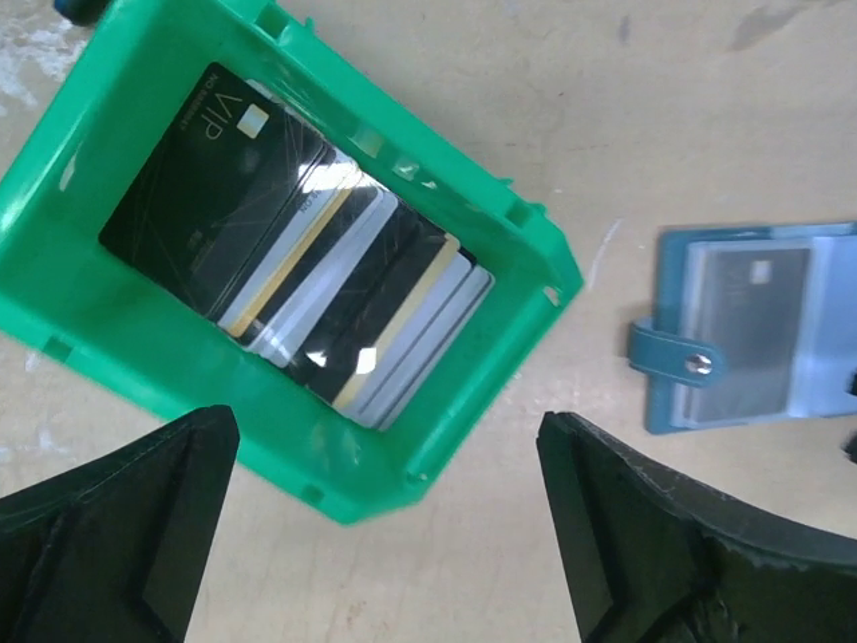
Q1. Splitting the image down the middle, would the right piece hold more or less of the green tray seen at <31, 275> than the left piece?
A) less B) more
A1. A) less

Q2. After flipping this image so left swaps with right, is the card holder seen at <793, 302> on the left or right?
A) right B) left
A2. B) left

